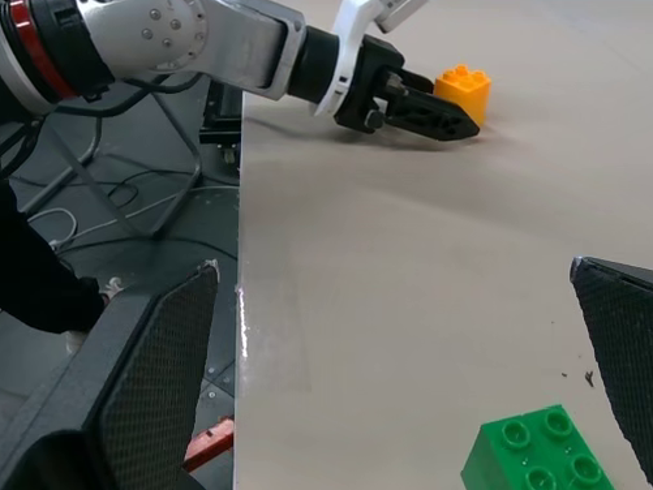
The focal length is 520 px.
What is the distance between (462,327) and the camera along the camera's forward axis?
24.1cm

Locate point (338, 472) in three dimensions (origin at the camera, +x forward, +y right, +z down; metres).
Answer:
(0.193, 0.004, 0.084)

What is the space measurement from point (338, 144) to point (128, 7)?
0.157 meters

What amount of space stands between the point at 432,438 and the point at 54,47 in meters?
0.275

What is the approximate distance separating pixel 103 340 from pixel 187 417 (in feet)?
0.074

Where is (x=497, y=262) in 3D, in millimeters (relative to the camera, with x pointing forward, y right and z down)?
(273, 91, 9)

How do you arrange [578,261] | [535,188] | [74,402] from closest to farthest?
[74,402]
[578,261]
[535,188]

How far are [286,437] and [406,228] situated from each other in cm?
13.8

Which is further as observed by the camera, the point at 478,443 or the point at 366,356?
the point at 366,356

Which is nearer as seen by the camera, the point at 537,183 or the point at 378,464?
the point at 378,464

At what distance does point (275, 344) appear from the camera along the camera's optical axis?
237 mm

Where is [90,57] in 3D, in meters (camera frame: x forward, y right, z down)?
(0.287, -0.132, -0.105)

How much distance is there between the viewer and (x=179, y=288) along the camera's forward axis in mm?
82

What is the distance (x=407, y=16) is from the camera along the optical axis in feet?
1.115

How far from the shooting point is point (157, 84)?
0.345 meters

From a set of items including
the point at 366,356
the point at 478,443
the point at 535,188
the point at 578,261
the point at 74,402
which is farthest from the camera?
the point at 535,188

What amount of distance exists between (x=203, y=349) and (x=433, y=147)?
0.296 meters

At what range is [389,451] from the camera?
19.9 centimetres

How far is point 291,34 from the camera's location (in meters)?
0.316

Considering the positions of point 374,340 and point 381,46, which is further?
point 381,46

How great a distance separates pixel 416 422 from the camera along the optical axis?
0.207 meters

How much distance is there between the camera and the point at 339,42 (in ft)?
1.090

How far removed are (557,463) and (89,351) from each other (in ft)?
0.501
